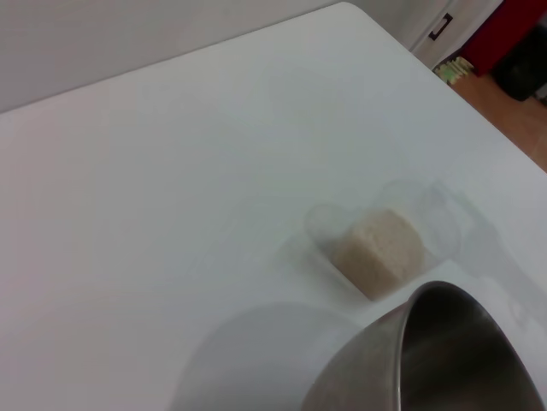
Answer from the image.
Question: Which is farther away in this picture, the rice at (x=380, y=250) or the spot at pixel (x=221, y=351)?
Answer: the rice at (x=380, y=250)

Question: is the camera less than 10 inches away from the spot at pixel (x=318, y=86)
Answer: no

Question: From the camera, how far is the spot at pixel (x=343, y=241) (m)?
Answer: About 0.412 metres.

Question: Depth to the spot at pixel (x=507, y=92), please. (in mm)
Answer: Roughly 2829 millimetres.

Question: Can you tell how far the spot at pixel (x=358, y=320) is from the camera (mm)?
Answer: I'd say 398 millimetres.

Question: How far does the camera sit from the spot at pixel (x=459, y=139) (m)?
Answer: Maybe 0.642 metres.

